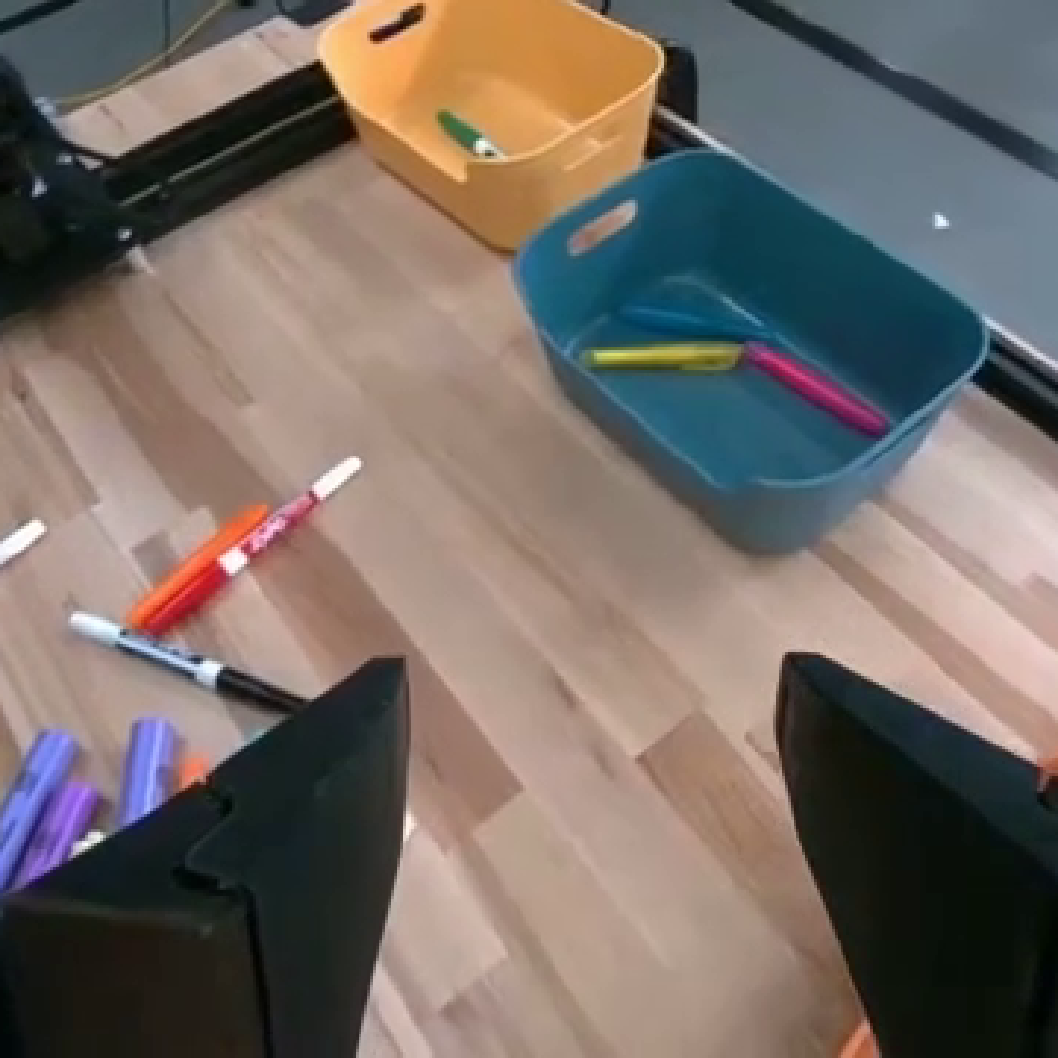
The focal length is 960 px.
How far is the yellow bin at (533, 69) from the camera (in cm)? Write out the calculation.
True span ~ 19.2 cm
Opposite edges: (354, 124), (648, 124)
Span in the image = 648 - 354 = 294 px
Depth = focal length * true span / span in the image = 960 * 19.2 / 294 = 62.7 cm
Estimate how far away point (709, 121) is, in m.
2.12
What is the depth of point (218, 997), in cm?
5.5
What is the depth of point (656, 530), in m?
0.47
